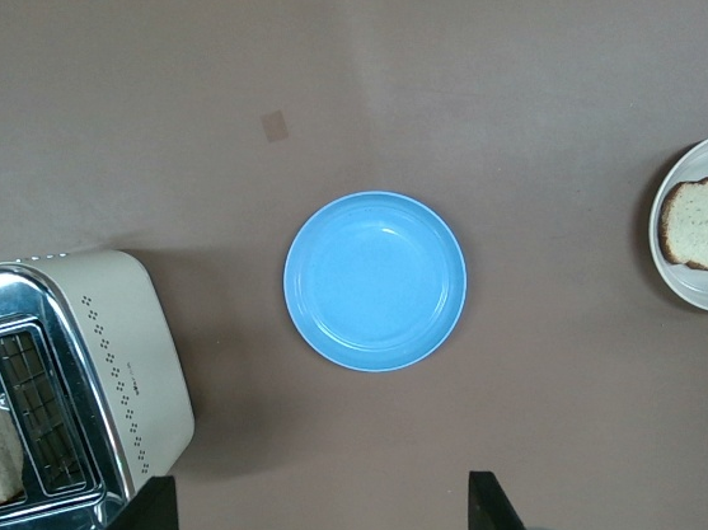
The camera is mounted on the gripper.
If the robot picked up the toaster, would it need to carry it left or right to reach the blue plate seen at 374,280?
right
Is it true that advancing the gripper 20cm would make its fingertips undershoot the blue plate seen at 374,280? True or false?
true
Is 50cm forward too far, in the sense that the gripper's fingertips would go past the toaster? True or false?
true
